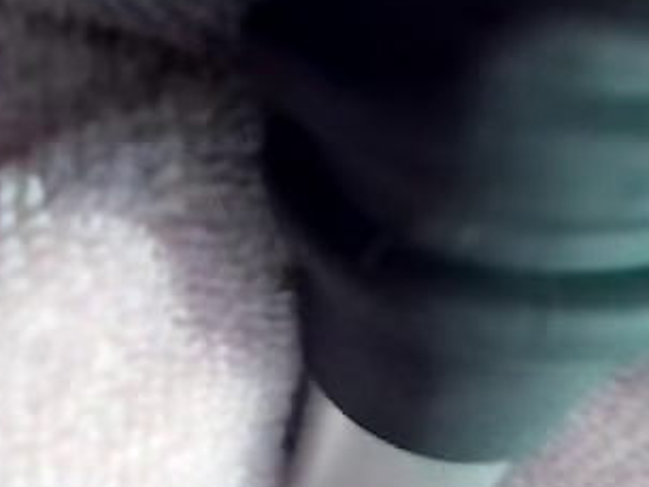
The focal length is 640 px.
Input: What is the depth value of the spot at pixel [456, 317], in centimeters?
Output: 7.5 centimeters
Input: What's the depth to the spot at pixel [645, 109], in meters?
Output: 0.070 meters
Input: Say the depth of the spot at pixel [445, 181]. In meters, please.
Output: 0.072 meters
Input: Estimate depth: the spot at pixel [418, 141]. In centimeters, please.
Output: 7.1 centimeters
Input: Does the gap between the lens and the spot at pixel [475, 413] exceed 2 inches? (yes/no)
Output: Yes
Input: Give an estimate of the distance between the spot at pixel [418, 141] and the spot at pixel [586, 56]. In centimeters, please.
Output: 1.7 centimeters
